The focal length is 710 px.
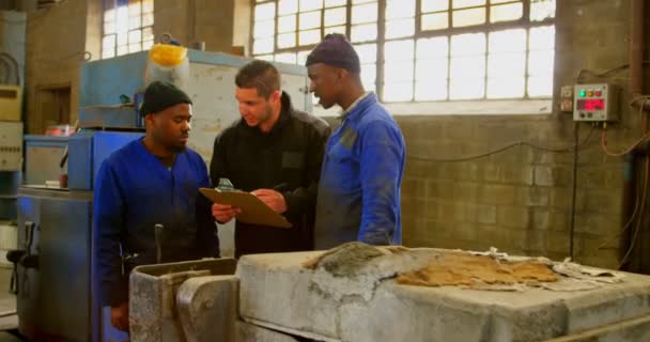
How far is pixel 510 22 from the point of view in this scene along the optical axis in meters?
5.38

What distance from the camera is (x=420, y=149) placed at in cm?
556

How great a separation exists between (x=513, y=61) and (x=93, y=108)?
305 centimetres

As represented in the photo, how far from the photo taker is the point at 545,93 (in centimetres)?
516

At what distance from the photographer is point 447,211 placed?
17.7 feet

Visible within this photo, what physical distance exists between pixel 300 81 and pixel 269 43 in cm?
231

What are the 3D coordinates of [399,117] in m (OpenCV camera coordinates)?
(0.60, -0.43, 5.70)

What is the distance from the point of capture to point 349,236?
2.48 metres

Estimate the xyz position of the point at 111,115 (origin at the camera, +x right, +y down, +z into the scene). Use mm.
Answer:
(-1278, -330, 4234)

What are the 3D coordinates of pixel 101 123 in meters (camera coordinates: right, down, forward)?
(-1.34, -0.29, 4.24)

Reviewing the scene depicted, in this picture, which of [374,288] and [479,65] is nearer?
[374,288]

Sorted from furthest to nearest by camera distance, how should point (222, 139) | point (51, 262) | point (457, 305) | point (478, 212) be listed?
1. point (478, 212)
2. point (51, 262)
3. point (222, 139)
4. point (457, 305)

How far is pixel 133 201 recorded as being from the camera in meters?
2.70

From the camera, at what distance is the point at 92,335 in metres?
3.85

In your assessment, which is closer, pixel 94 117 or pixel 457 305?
pixel 457 305

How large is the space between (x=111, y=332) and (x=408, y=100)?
3255 mm

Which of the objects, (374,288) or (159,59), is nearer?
(374,288)

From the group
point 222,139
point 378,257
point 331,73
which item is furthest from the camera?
point 222,139

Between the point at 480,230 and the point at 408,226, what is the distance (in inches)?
25.5

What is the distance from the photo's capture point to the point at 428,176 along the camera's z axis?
5.50 meters

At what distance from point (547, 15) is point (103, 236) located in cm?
380

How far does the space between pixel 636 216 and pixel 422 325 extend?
3.63 metres

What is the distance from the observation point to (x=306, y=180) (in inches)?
120
